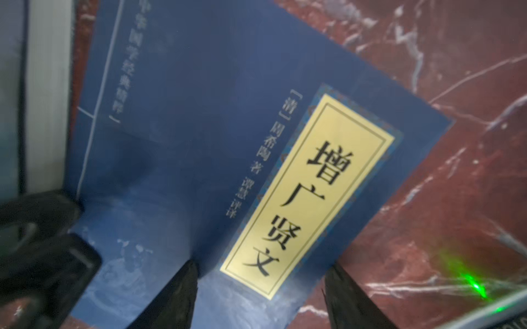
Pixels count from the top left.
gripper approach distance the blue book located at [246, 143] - 13mm
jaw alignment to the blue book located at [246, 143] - Left by 6mm and up by 58mm
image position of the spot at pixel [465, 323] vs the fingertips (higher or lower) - Lower
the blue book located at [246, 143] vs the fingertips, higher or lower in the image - Higher
